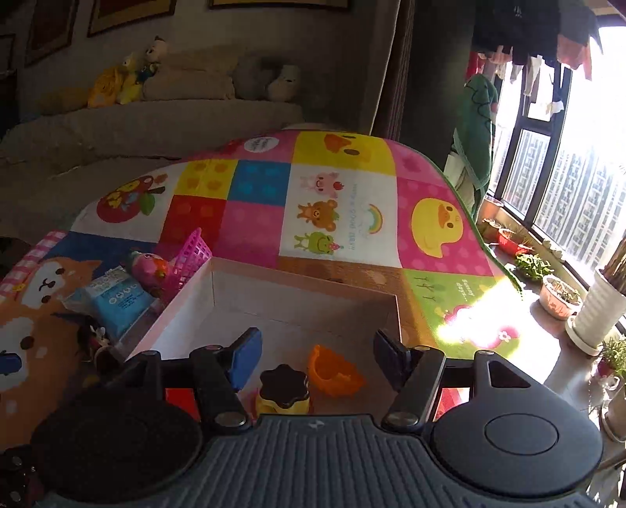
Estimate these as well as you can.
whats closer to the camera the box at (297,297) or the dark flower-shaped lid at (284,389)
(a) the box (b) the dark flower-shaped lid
b
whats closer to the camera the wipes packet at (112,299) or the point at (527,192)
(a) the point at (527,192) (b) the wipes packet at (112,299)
b
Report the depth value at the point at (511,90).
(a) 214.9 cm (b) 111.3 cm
a
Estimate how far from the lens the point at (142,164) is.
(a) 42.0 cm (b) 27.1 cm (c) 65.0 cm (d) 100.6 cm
d
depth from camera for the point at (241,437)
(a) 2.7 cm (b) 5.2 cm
b
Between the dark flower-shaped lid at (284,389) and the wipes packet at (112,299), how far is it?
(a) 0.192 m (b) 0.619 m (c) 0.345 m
a
